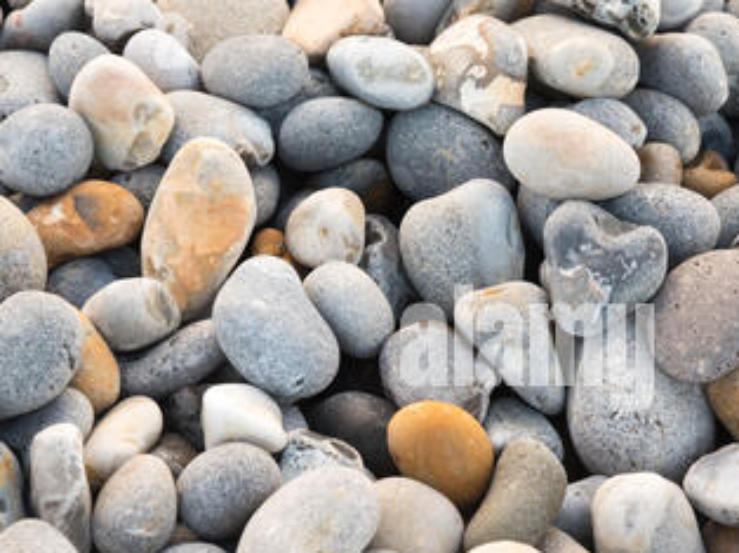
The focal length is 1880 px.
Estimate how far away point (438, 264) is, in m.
0.741
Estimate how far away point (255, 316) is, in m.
0.685
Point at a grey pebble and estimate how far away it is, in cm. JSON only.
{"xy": [274, 330], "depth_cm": 68.5}
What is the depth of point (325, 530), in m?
0.614
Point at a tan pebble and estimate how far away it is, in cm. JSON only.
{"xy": [198, 222], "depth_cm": 72.6}
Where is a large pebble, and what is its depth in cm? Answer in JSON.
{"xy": [307, 537], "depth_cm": 61.3}
